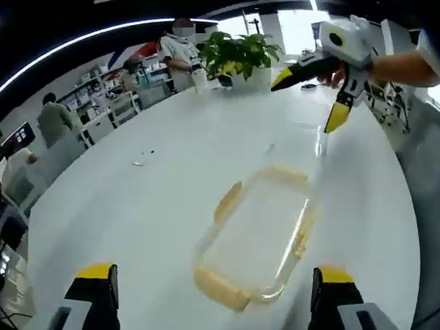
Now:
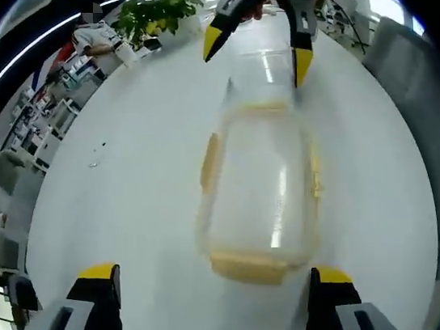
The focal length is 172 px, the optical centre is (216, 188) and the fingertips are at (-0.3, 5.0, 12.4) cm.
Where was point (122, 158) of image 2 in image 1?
[163, 170]
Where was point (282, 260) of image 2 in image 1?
[249, 292]
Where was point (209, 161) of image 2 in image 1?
[229, 198]
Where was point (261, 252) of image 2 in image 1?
[236, 282]
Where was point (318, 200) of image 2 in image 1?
[298, 258]
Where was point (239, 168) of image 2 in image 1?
[249, 215]
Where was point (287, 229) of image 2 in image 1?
[266, 272]
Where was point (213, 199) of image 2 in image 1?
[220, 228]
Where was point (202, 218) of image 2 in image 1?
[205, 241]
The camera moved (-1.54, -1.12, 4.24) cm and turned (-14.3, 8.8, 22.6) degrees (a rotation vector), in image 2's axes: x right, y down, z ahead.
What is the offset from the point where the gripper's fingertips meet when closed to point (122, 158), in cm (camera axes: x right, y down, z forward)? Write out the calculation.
Match in image 1: (163, 170)
Lens distortion: too large to triangulate
Depth by eye ≈ 26.8 cm
Right of the camera ≈ -16.6 cm
Down from the camera ≈ -5.3 cm
From the fingertips = (right, down, depth) − fingertips = (-16.6, -5.3, 26.8) − (-0.3, 5.0, 12.4) = (-16.3, -10.3, 14.4) cm
Between the fingers? no
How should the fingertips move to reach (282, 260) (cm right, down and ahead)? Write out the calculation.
Match in image 1: (249, 292)
Lens distortion: too large to triangulate
Depth by eye ≈ 13.1 cm
Right of the camera ≈ 5.7 cm
Down from the camera ≈ 6.1 cm
From the fingertips = (right, down, depth) − fingertips = (5.7, 6.1, 13.1) − (-0.3, 5.0, 12.4) = (6.0, 1.1, 0.7) cm
Between the fingers? no
